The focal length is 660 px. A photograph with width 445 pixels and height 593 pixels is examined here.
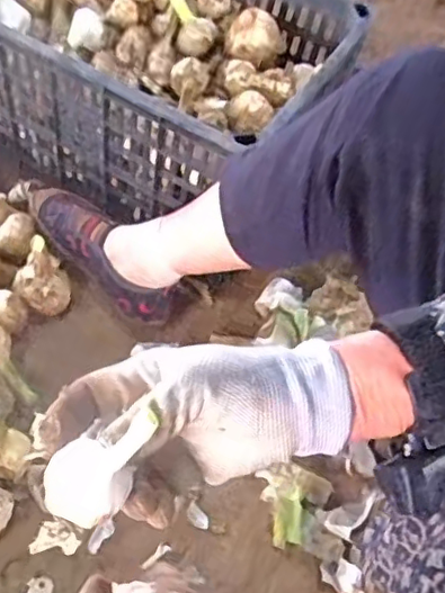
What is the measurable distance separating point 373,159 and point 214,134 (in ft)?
0.726

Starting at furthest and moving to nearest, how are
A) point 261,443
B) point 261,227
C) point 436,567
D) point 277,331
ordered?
point 277,331, point 261,227, point 436,567, point 261,443

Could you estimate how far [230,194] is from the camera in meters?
0.646

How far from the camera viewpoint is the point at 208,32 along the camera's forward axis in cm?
84.8

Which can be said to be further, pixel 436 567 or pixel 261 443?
pixel 436 567

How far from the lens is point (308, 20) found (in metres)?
0.856

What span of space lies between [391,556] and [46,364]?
45.5cm

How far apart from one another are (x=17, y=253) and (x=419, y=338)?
1.854 ft

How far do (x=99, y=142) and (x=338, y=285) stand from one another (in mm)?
336

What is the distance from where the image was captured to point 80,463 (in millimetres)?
310

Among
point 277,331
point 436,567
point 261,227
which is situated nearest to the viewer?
point 436,567

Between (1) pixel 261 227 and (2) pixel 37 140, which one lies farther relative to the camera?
(2) pixel 37 140

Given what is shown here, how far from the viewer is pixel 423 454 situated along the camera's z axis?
367mm

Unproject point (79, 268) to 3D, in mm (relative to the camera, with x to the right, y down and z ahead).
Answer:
(-177, -33, 812)

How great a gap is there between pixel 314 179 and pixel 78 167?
0.389m

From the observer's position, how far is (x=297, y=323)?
818 millimetres

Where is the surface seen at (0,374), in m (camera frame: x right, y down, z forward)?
(-0.242, 0.084, 0.697)

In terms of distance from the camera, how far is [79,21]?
0.777 m

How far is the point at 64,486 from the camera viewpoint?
30.6 centimetres

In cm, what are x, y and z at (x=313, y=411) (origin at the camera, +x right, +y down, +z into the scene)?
(4.6, 6.0, 34.7)

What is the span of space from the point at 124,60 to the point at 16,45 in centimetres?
12.2

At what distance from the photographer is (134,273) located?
755 millimetres
